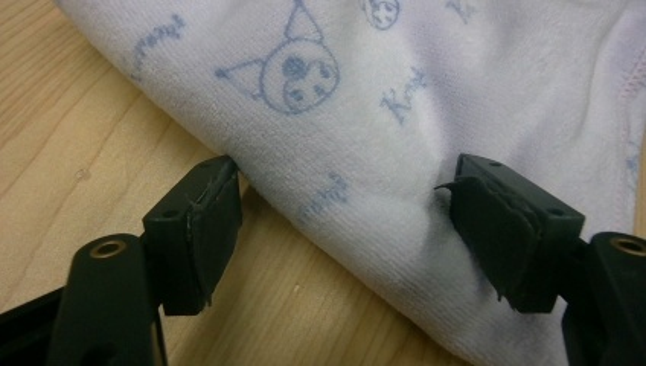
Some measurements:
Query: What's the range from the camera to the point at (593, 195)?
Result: 11.5 cm.
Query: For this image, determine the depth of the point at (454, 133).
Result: 10.7 cm.
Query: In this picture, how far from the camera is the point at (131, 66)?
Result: 8.7 cm.
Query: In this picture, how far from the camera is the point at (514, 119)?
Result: 11.5 cm.
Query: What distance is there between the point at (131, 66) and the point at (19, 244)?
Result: 5.9 cm.
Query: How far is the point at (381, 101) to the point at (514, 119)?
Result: 5.2 cm.
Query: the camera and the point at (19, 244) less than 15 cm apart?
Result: Yes.
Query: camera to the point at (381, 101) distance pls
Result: 9.9 cm.
